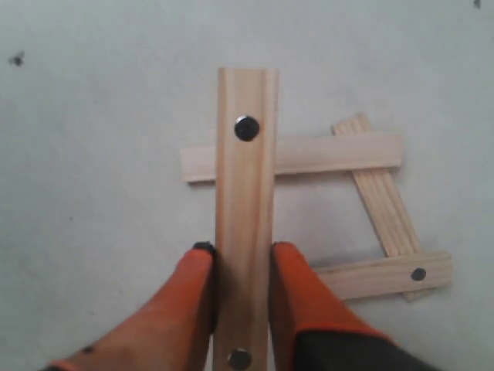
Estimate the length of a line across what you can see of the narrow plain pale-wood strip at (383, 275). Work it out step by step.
Physical size ≈ 1.8 cm
Opposite edges: (382, 259), (386, 294)
Apparent size = √((386 - 382)² + (294 - 259)²) = 35 px
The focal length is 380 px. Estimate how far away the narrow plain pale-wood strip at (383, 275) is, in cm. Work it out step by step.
Depth = focal length × physical size / apparent size = 380 × 1.8 / 35 = 19.5 cm
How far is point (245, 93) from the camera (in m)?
0.10
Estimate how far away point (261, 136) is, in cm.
9.9
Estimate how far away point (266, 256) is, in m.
0.10
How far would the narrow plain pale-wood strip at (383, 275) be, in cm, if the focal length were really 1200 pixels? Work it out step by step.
Depth = focal length × physical size / apparent size = 1200 × 1.8 / 35 = 61.7 cm
